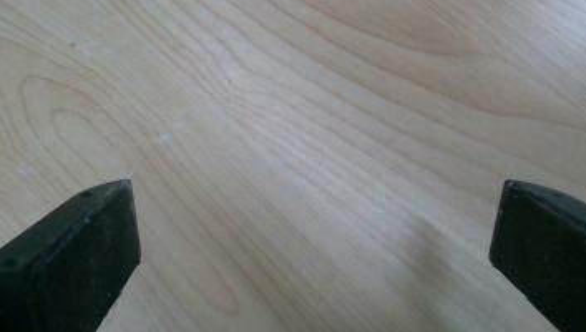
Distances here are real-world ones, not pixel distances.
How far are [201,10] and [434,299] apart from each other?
0.14 m

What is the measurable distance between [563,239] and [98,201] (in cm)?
9.6

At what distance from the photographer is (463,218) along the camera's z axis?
0.12 meters

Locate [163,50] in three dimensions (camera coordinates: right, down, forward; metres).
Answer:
(-0.053, -0.047, 0.146)

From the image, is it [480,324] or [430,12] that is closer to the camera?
[480,324]

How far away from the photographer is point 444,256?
0.387 feet

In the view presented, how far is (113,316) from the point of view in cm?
11.5

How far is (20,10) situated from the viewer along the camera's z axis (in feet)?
0.51

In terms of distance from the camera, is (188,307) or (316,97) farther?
(316,97)

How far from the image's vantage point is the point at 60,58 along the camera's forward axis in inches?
5.75

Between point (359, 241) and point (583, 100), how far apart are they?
9.8cm

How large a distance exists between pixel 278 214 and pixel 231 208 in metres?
0.02

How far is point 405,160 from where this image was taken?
128 millimetres

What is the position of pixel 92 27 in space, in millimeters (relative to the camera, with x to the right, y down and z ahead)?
(-85, -59, 150)

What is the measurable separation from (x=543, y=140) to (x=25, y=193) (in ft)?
0.62

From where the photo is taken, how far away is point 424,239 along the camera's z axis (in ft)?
0.39

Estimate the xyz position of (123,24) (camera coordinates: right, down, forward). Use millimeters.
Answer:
(-71, -60, 150)

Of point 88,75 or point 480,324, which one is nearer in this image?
point 480,324

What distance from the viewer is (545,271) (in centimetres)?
7.7

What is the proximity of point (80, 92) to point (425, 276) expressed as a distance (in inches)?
5.70

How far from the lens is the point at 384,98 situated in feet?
0.45
